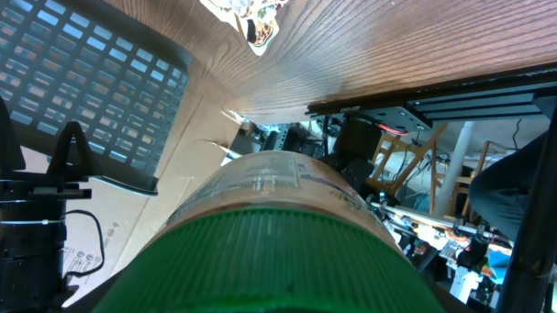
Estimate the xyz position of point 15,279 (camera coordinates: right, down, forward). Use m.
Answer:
(-0.260, 0.121, 0.289)

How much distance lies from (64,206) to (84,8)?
0.346 m

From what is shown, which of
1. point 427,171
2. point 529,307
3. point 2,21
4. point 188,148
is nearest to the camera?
point 529,307

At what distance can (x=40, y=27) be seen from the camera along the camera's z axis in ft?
1.489

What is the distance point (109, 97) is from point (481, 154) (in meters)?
2.449

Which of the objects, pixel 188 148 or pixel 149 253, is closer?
pixel 149 253

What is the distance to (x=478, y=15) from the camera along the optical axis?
0.231 metres

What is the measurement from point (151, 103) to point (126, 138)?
0.256 feet

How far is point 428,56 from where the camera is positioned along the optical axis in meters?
0.301

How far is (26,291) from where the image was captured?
293 millimetres

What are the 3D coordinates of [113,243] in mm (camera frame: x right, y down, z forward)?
(-415, 219, 739)

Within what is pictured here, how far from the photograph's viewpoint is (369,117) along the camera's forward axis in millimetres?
450

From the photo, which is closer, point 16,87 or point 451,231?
point 16,87

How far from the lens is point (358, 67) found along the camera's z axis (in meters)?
0.377

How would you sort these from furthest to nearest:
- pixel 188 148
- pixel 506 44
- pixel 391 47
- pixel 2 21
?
pixel 188 148 > pixel 2 21 > pixel 391 47 > pixel 506 44

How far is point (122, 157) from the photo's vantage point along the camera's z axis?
52.2cm

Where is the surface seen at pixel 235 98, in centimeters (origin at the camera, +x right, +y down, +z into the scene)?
(-11.0, -14.7, 75.4)

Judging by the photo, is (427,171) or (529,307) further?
(427,171)

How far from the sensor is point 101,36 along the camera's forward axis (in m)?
0.494

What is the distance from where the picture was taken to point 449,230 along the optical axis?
1.337 m

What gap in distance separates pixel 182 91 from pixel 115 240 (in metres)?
0.437

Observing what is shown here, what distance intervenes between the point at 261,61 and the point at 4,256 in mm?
396

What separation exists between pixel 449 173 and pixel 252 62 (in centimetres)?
192.2
